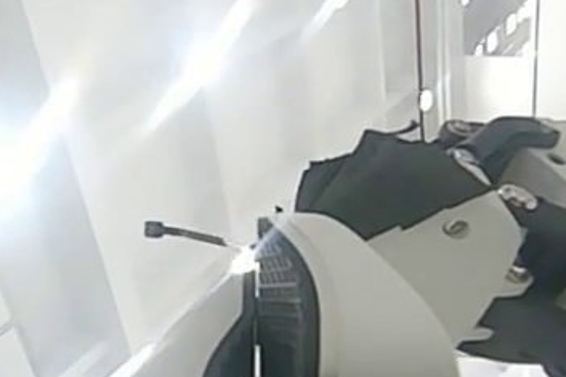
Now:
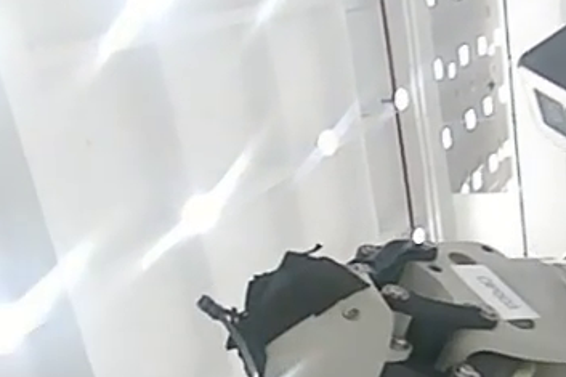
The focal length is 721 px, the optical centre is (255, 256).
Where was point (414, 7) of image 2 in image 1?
out of view
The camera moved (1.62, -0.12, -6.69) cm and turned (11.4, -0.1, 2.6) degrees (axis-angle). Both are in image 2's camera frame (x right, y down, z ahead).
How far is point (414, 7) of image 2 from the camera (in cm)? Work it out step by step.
Same point in image 1: out of view, so can't triangulate
Estimated depth ≈ 765.9 cm
